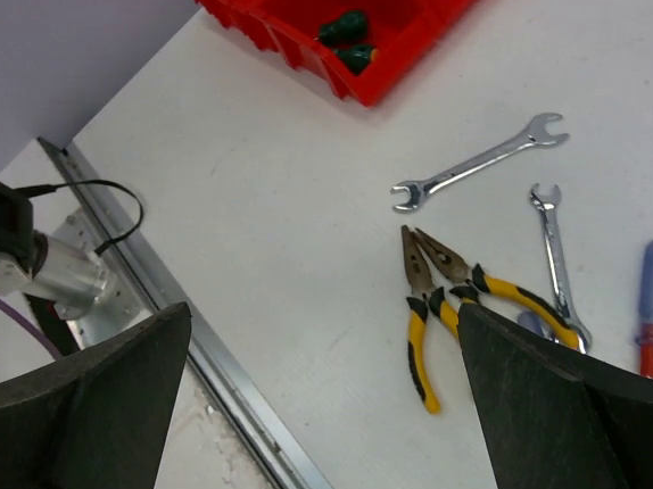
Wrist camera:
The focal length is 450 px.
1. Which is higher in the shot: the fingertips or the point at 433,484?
The fingertips.
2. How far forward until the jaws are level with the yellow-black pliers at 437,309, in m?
Roughly 0.124 m.
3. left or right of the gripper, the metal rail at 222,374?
Left.
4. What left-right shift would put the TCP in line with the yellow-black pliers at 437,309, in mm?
Right 94 mm.
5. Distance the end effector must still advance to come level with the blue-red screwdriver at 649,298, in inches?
Roughly 4.0 in.
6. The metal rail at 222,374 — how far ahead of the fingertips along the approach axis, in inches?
Roughly 4.5 in.
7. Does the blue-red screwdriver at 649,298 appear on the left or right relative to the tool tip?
Right.
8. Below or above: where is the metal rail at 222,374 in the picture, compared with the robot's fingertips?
Below.
